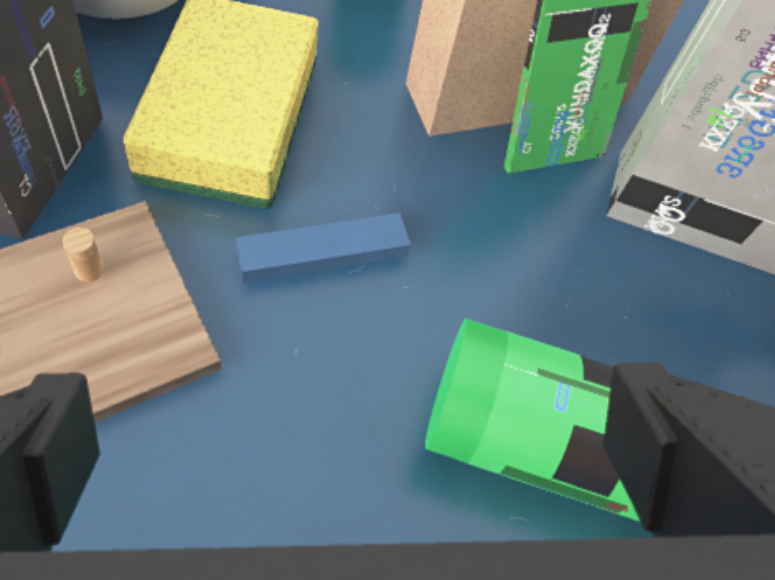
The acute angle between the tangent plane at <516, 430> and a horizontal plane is 44 deg.
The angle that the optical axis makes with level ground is 59 deg.
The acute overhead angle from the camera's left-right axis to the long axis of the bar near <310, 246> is 15 deg.
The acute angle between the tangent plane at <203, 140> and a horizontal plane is 0 deg.
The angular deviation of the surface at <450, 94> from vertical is 0 deg.
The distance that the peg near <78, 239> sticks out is 22 mm.
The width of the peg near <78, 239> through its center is 11 mm.
